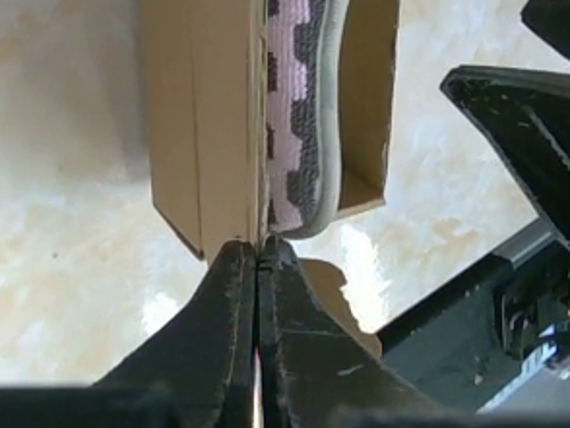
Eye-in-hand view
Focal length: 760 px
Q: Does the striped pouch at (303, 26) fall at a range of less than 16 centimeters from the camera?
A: No
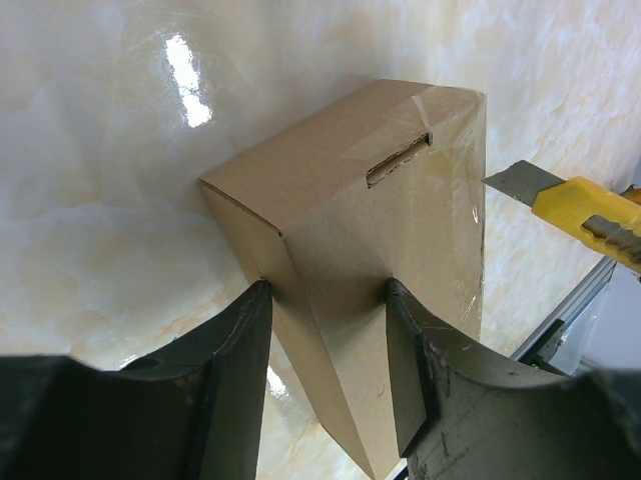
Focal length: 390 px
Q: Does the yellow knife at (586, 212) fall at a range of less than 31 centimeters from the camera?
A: Yes
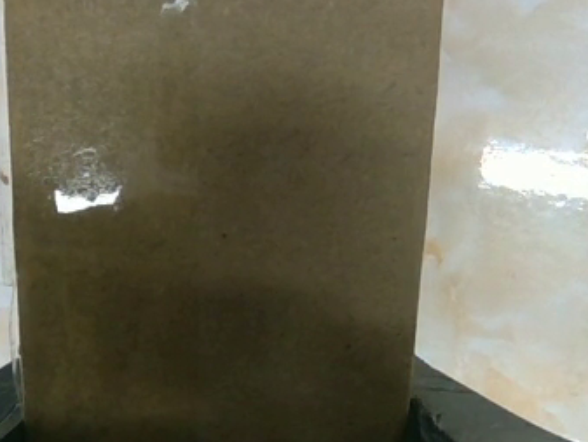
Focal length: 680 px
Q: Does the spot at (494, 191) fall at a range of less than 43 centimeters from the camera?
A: Yes
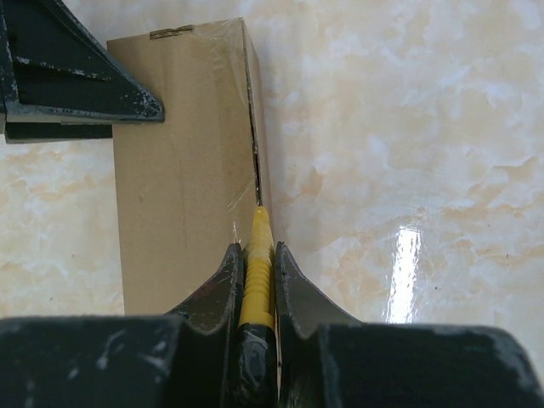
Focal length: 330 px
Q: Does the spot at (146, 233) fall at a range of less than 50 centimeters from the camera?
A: Yes
